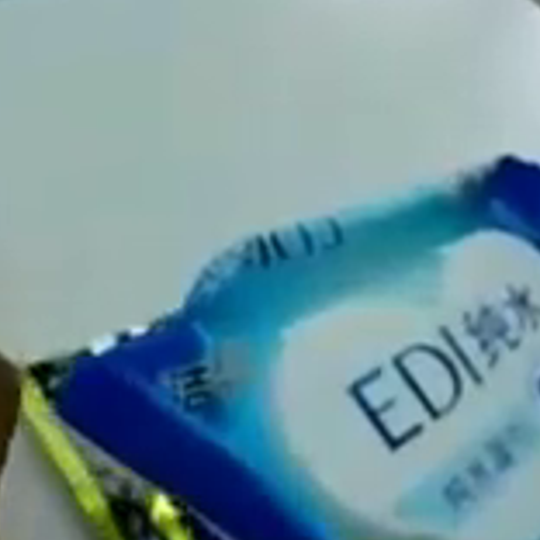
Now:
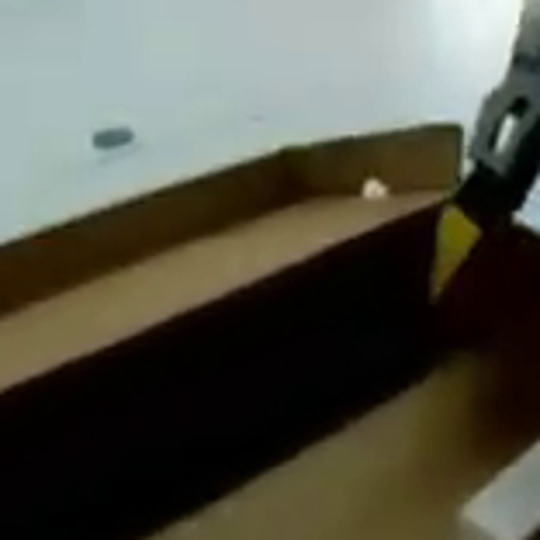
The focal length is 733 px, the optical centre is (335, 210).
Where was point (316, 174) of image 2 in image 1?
out of view
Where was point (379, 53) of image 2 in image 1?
out of view
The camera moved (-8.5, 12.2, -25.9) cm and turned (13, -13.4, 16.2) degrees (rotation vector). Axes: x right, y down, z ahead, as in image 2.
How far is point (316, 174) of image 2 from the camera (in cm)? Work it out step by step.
Same point in image 1: out of view, so can't triangulate
Depth ≈ 48.0 cm
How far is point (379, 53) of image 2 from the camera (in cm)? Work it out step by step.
Same point in image 1: out of view, so can't triangulate
Depth ≈ 80.7 cm
